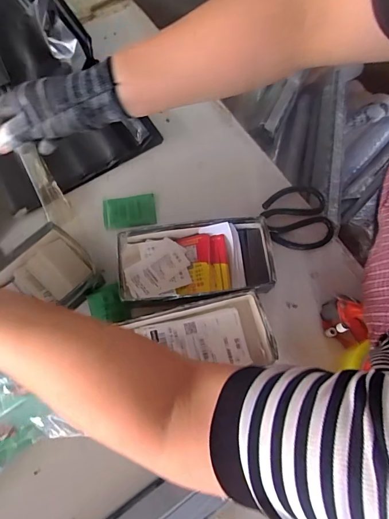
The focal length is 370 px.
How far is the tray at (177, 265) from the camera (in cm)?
54.0
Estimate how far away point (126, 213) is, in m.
0.585
